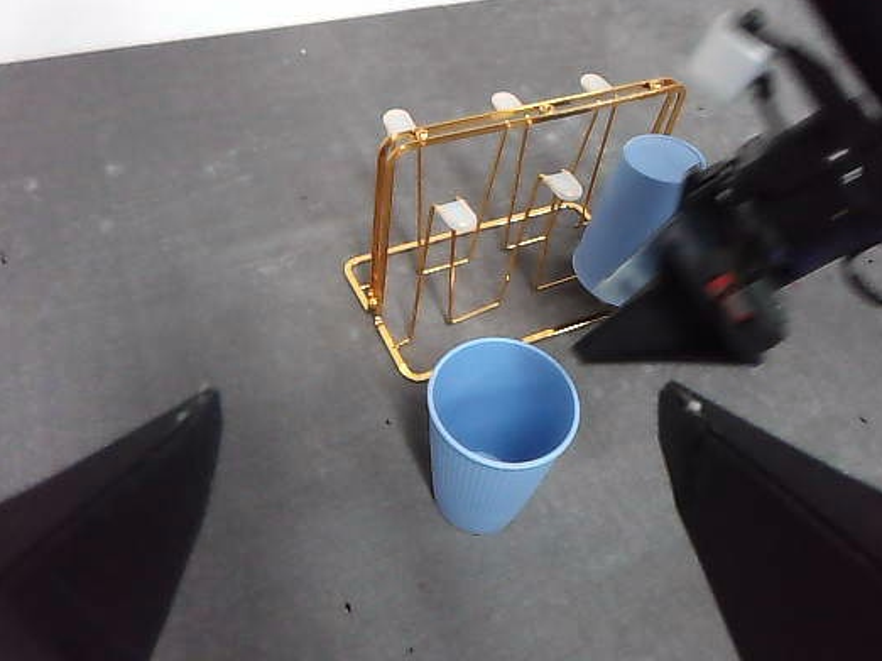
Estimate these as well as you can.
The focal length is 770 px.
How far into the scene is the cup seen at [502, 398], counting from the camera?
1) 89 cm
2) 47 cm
2

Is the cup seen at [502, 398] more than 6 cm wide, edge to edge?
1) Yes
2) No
1

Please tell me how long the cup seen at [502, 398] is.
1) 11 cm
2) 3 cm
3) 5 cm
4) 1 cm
1

